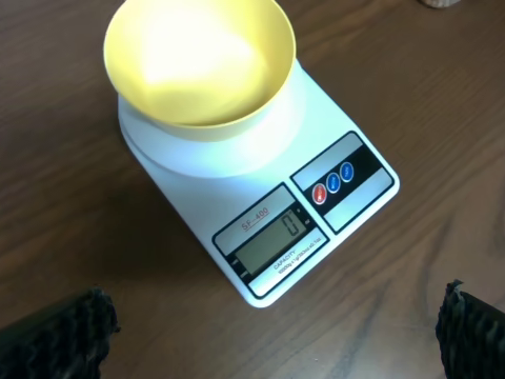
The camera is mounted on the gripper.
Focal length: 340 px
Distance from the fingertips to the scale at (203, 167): 16.3 cm.
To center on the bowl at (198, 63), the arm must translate left.
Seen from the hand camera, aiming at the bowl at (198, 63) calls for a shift up.
